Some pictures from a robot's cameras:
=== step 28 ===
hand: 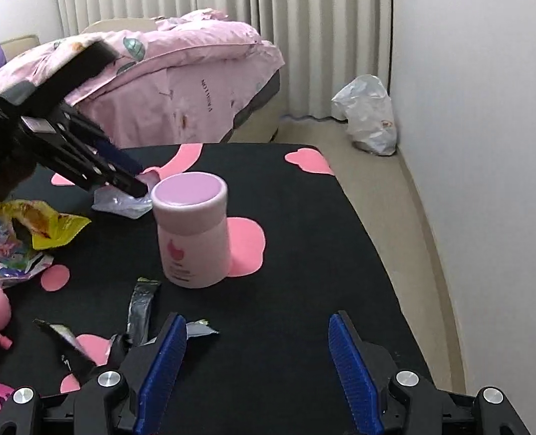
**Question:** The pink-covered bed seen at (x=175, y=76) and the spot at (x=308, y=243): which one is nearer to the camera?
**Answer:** spot at (x=308, y=243)

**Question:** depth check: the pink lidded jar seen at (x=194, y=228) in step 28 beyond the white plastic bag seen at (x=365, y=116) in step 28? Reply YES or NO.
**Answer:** NO

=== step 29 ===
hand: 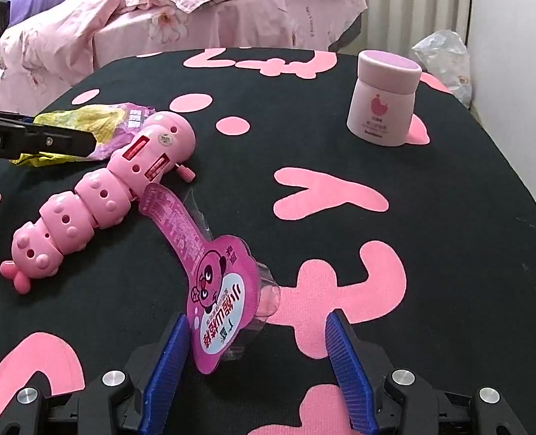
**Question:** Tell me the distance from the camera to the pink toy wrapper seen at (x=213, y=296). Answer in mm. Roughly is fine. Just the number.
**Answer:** 108

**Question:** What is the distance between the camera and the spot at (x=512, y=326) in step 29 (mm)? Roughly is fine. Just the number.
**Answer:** 118

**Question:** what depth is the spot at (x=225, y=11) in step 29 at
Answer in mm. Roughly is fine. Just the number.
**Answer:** 455

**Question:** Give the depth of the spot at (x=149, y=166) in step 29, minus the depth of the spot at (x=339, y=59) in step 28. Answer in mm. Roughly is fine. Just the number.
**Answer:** -1716

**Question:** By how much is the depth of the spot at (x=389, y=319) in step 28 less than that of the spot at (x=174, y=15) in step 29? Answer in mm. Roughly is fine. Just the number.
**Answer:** 285

